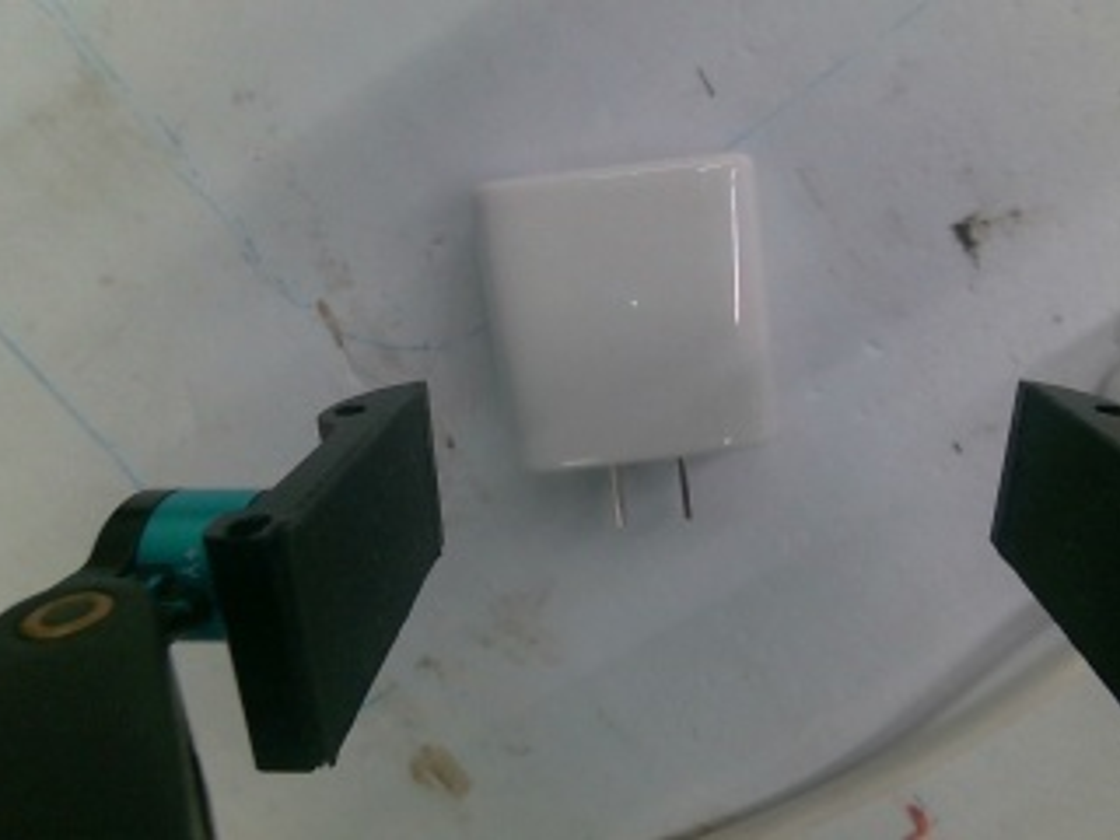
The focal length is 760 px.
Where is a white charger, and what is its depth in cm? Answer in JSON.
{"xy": [621, 246], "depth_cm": 12.0}
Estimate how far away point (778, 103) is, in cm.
14.1
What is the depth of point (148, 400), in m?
0.154
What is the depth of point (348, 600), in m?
0.082
